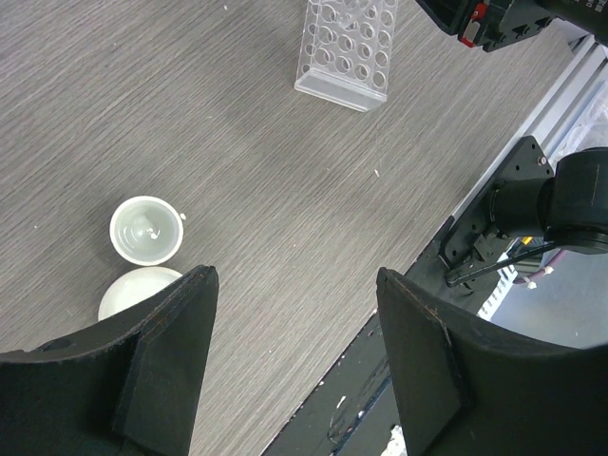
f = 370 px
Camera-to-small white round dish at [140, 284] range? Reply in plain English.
The camera is separated from the small white round dish at [140, 284] by 25.8 centimetres.
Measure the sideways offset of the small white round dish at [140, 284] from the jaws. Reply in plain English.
The TCP must translate sideways to align with the small white round dish at [140, 284], by 11.1 centimetres to the left.
